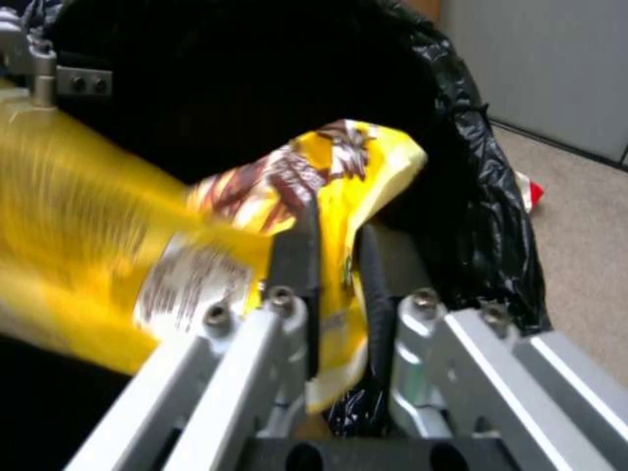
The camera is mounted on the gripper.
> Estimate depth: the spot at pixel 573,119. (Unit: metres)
0.848 m from the camera.
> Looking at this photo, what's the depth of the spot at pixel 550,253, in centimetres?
That's 58.6 cm.
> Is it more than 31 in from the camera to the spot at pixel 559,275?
No
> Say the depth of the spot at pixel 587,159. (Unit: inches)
The camera is 31.8 in from the spot at pixel 587,159.
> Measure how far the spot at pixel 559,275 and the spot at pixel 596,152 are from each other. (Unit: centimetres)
roughly 48.5 cm
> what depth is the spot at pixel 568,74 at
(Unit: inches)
It's 32.3 in away.
